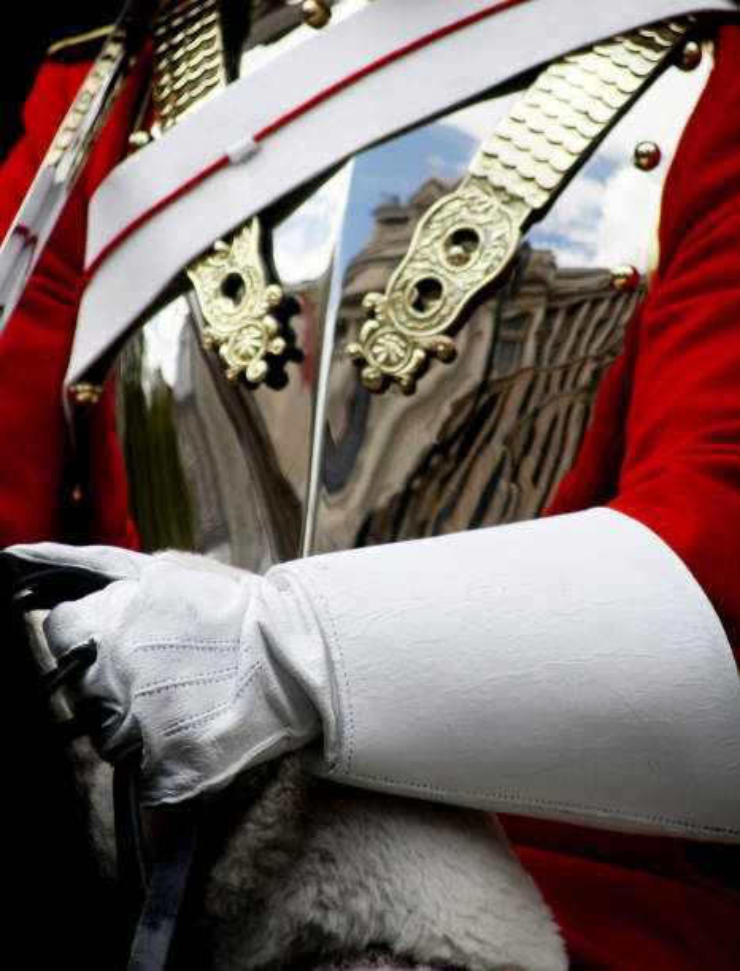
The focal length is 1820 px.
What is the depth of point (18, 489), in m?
1.024
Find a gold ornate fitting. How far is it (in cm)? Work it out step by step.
Position in the image: (502, 202)
Edges: (362, 379), (686, 18)
Size in pixels = √((686 - 362)² + (379 - 18)²) = 485 px
Physical size ≈ 25.6 cm
Distance = focal length · physical size / size in pixels = 1820 · 25.6 / 485 = 96.1 cm
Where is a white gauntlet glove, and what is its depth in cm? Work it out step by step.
Position in the image: (185, 665)
Edges: (16, 548), (296, 748)
Size in pixels = √((296 - 16)² + (748 - 548)²) = 344 px
Physical size ≈ 13.7 cm
Distance = focal length · physical size / size in pixels = 1820 · 13.7 / 344 = 72.5 cm
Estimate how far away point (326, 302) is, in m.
0.983
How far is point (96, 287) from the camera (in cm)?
105.5
